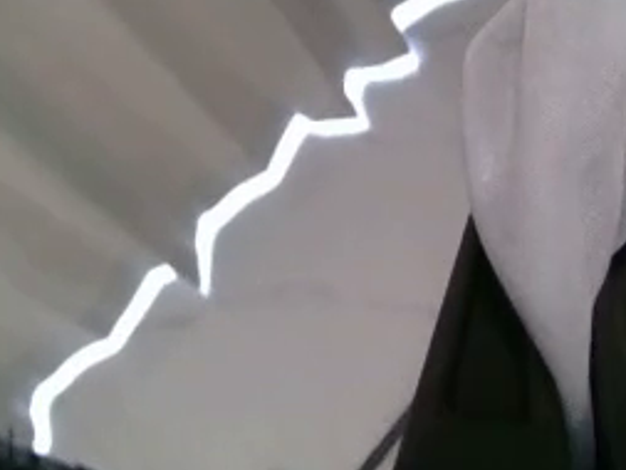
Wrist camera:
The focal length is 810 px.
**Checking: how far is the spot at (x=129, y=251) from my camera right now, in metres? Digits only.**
1.482

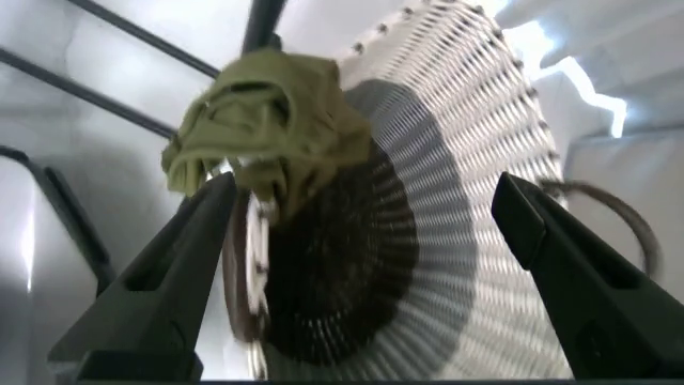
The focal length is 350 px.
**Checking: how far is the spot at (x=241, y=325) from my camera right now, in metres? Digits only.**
0.218

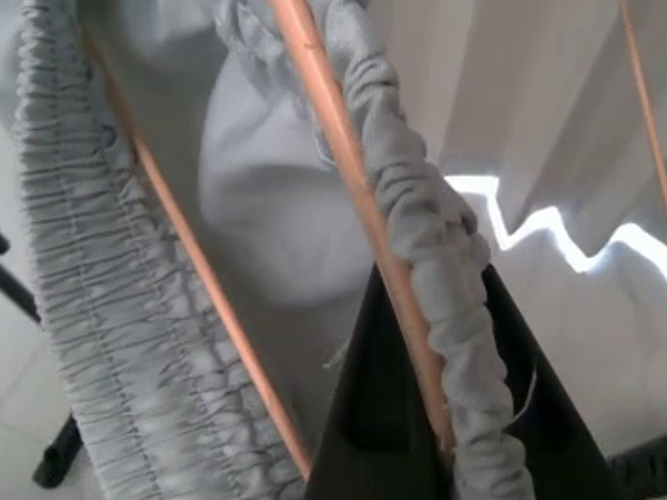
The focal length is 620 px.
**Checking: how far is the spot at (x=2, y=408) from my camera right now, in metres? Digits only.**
1.098

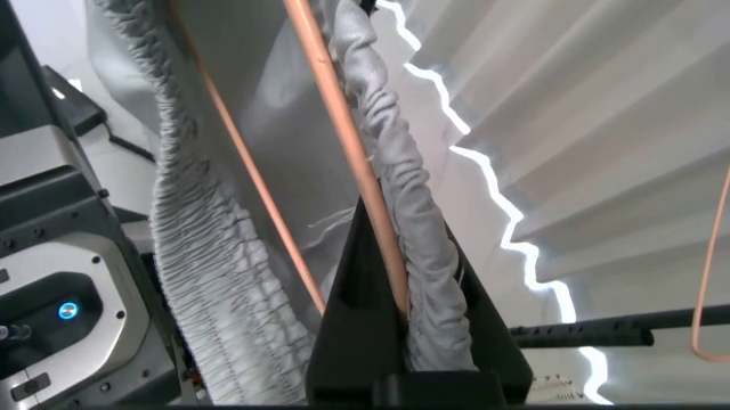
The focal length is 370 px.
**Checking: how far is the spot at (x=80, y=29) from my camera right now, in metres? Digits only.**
1.155

